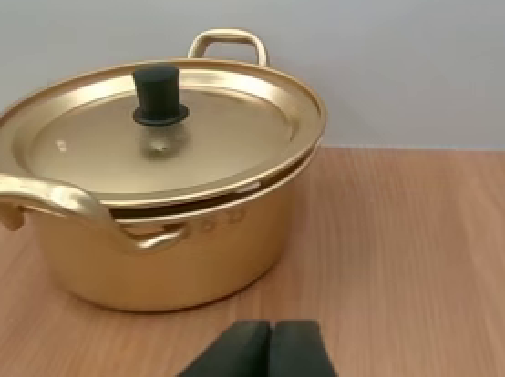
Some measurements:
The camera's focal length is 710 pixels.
[request] Is the round golden metal pot more than 9.3 in in width? Return a boolean.
[reply] false
[request] Checking: how far is the small black knob @ x=159, y=97 from the round golden metal pot @ x=166, y=255?
[reply] 3.1 in
